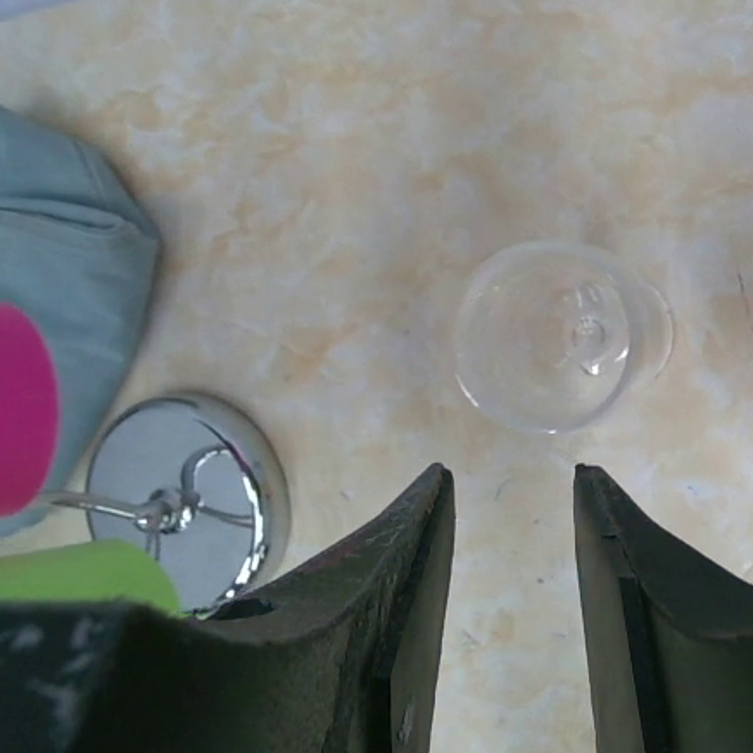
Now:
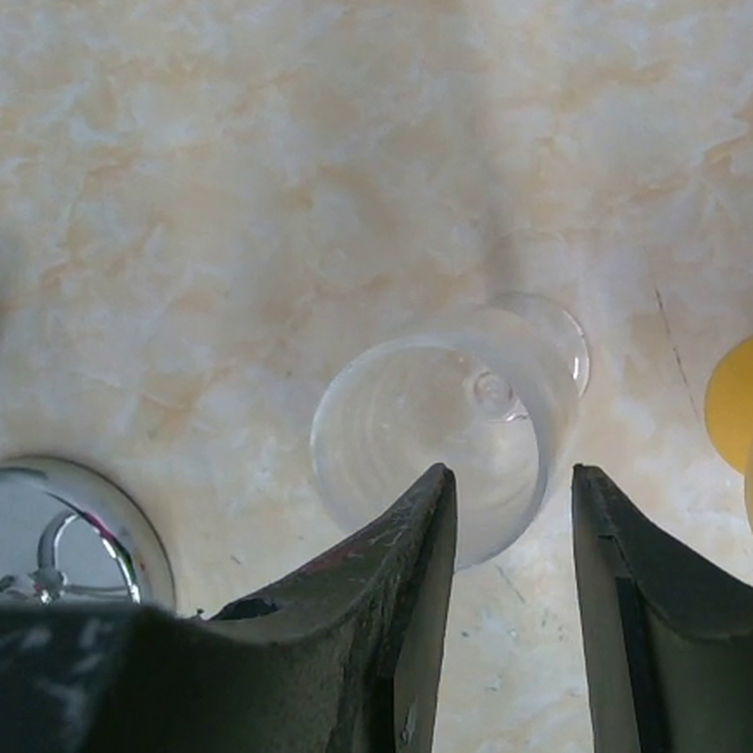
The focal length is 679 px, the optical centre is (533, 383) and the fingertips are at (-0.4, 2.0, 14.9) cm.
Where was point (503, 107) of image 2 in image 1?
[612, 109]
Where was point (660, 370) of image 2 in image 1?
[738, 346]
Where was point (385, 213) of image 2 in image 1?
[503, 197]
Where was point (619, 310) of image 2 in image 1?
[703, 289]
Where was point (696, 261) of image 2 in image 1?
out of view
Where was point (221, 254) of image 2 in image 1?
[361, 227]
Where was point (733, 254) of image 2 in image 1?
out of view
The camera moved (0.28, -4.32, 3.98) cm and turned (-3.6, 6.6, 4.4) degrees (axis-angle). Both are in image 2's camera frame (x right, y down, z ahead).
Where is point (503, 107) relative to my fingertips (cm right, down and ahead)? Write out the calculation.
Match in image 1: (612, 109)
Lens distortion: small
Without the rotation = (612, 109) rotated by (3.6, -6.6, -4.4) degrees = (511, 57)
Disparity in y = 57 − 107 = -50 px
Pixels from centre = 57 − 383 = -326 px
Depth = (focal length × move down − pixels from centre × move ahead) ÷ disparity = (679 × (-4.32) − (-326) × 3.98) ÷ (-50) = (-2933.28 − (-1297.48)) ÷ (-50) = -1635.8 ÷ (-50) = 32.7 cm
Right of the camera = (x − centre x) × depth ÷ focal length = (503 − 533) × 32.7 ÷ 679 = -1.4 cm
Down from the camera = (y − centre y) × depth ÷ focal length = (107 − 383) × 32.7 ÷ 679 = -13.3 cm
Offset = (right, down, depth) − fingertips = (-1.4, -13.3, 32.7) − (-0.4, 2.0, 14.9) = (-1.0, -15.3, 17.8) cm
Between the fingers? no
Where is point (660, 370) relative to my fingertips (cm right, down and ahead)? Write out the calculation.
Match in image 1: (738, 346)
Lens distortion: small
Without the rotation = (738, 346) rotated by (3.6, -6.6, -4.4) degrees = (651, 292)
Disparity in y = 292 − 370 = -78 px
Pixels from centre = 292 − 383 = -91 px
Depth = (focal length × move down − pixels from centre × move ahead) ÷ disparity = (679 × (-4.32) − (-91) × 3.98) ÷ (-78) = (-2933.28 − (-362.18)) ÷ (-78) = -2571.1 ÷ (-78) = 33.0 cm
Right of the camera = (x − centre x) × depth ÷ focal length = (660 − 533) × 33.0 ÷ 679 = 6.2 cm
Down from the camera = (y − centre y) × depth ÷ focal length = (370 − 383) × 33.0 ÷ 679 = -0.6 cm
Offset = (right, down, depth) − fingertips = (6.2, -0.6, 33.0) − (-0.4, 2.0, 14.9) = (6.6, -2.6, 18.1) cm
Between the fingers? no
